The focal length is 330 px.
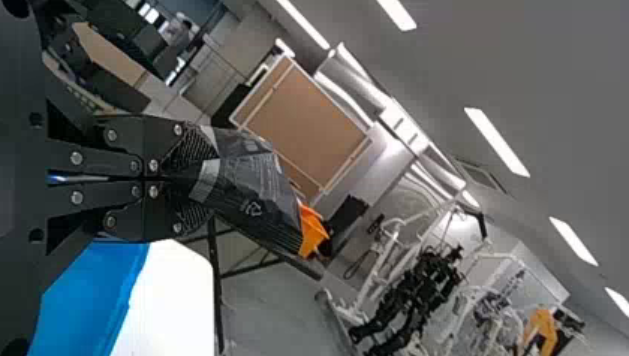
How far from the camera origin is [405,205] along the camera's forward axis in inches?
219.58

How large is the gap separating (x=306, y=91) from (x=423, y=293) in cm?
247.2

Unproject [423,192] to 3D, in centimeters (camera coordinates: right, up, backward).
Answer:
(190.1, -24.9, -566.2)

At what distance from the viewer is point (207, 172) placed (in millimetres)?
185

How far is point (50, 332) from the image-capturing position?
0.385 meters

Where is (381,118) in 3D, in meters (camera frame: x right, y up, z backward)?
(1.096, 0.975, -5.332)

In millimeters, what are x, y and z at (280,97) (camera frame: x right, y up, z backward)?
(-383, 914, -3707)

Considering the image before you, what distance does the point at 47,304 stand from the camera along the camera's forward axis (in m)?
0.411

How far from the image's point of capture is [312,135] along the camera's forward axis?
3.894 meters

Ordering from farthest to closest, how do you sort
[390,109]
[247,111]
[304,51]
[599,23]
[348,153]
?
[304,51] > [390,109] > [348,153] > [247,111] > [599,23]

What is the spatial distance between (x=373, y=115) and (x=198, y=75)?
319.1cm

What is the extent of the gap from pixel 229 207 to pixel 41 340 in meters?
0.354

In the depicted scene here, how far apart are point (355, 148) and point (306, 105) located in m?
0.836

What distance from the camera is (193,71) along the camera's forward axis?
5823mm

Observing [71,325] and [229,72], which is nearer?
[71,325]

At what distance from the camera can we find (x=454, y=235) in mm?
5603

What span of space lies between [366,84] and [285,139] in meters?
2.105

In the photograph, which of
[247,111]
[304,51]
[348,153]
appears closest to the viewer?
[247,111]

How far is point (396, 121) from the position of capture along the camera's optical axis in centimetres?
538.3

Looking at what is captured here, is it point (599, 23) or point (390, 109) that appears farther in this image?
point (390, 109)

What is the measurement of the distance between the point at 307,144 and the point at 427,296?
2098 millimetres

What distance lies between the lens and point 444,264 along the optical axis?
2.908 meters

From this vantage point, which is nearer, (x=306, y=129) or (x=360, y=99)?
(x=306, y=129)
